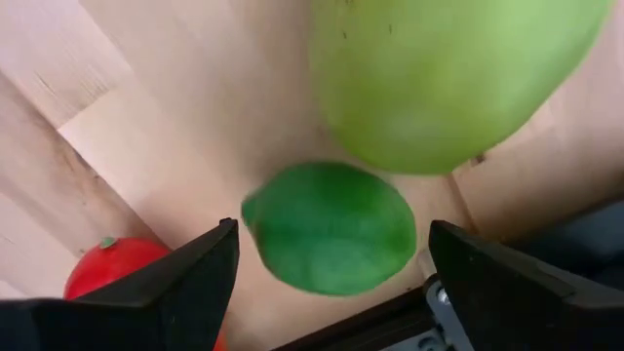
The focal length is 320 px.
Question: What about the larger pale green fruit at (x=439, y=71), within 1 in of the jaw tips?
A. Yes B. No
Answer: B. No

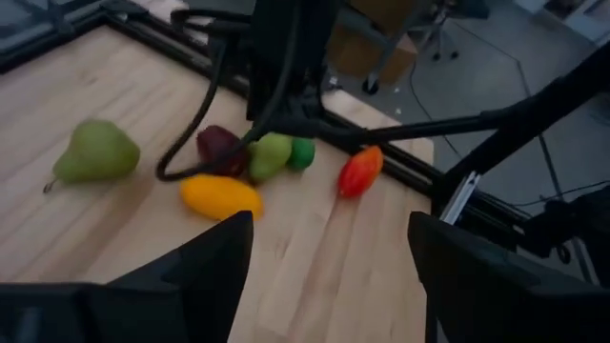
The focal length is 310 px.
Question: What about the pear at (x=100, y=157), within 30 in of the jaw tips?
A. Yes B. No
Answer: A. Yes

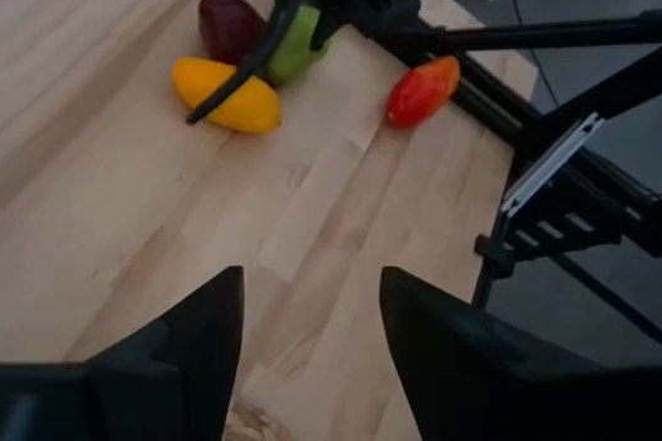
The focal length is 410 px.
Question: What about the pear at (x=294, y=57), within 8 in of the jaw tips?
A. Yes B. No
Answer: B. No

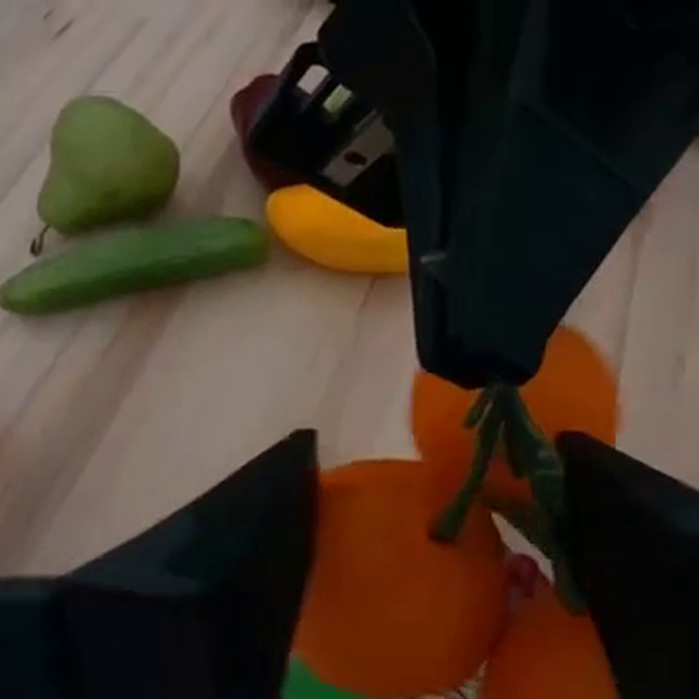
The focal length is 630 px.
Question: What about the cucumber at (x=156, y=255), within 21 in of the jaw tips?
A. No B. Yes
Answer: B. Yes

